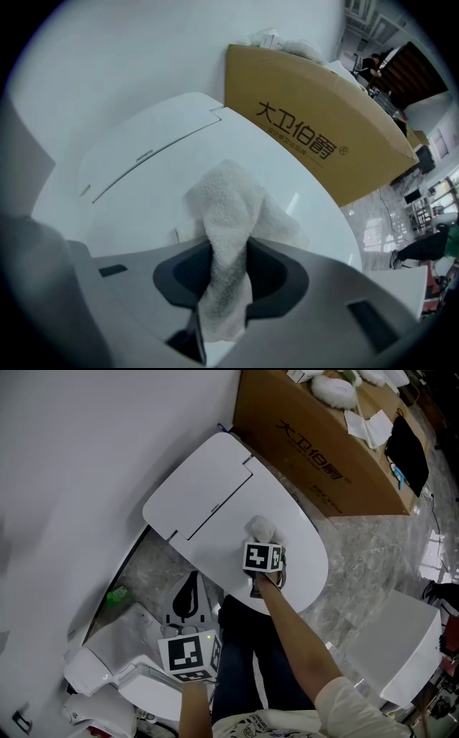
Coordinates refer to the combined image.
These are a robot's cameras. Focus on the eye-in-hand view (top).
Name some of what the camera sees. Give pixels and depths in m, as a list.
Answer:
- cloth (228, 208): 0.109 m

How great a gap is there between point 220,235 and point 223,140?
150mm

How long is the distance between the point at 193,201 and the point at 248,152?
0.379 ft

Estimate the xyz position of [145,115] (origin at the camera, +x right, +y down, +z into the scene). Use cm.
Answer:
(-21.1, -17.0, 20.1)

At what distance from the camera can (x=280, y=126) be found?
380 mm

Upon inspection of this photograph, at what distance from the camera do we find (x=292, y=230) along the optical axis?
112 mm

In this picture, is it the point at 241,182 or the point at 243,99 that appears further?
the point at 243,99

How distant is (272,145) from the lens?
0.190 meters

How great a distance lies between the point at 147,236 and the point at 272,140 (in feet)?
0.836

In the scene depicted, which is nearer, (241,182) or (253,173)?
(241,182)

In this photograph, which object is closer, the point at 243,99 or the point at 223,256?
the point at 223,256

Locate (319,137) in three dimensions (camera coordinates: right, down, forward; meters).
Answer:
(0.306, -0.163, 0.297)

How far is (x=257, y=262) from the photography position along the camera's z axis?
3.10 inches

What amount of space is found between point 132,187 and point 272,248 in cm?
19.3

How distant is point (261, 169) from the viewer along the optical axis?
0.538 feet

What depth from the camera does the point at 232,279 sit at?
3.42 inches

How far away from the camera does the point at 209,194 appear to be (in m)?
0.118

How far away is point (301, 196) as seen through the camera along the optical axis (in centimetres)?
14.9
